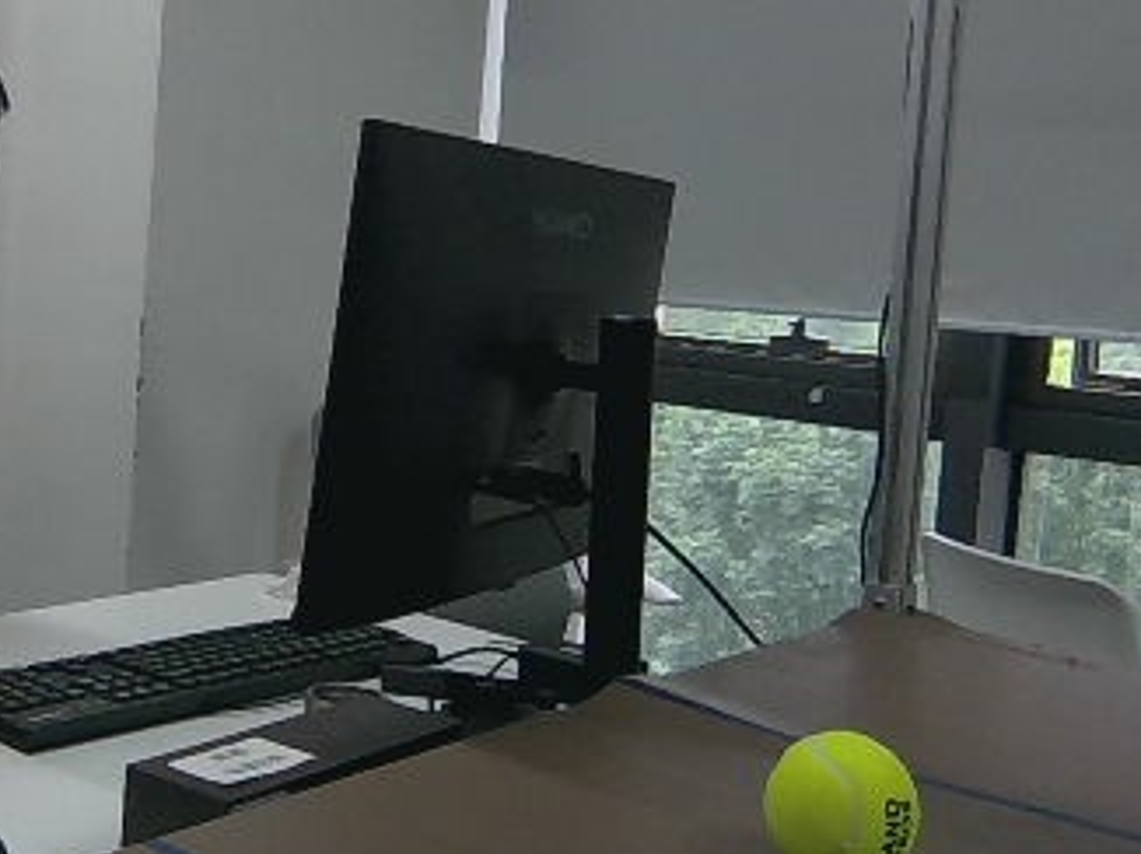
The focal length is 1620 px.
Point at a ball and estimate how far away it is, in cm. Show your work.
Pixel: (838, 792)
Edges: (764, 808), (918, 808)
Span in pixels = 918 − 764 = 154 px
Physical span ≈ 6.7 cm
Depth = focal length × physical span ÷ span in pixels = 1620 × 6.7 ÷ 154 = 70.5 cm
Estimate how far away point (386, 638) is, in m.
1.477
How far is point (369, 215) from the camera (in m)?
0.960
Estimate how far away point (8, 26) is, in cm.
249.8
